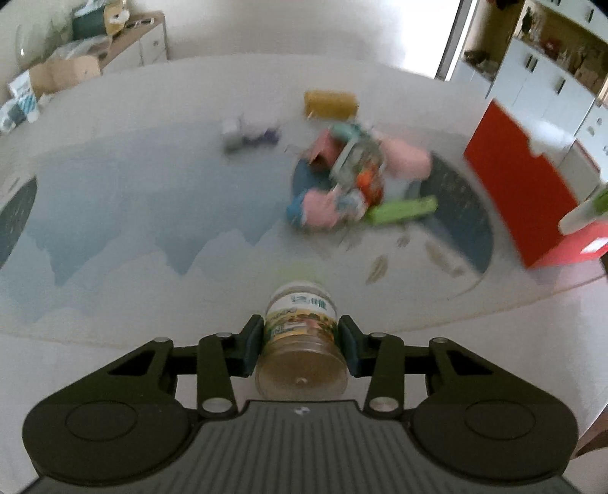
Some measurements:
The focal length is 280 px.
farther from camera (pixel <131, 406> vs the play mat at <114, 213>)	the play mat at <114, 213>
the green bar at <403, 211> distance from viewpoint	10 inches
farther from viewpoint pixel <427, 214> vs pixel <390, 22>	pixel <390, 22>
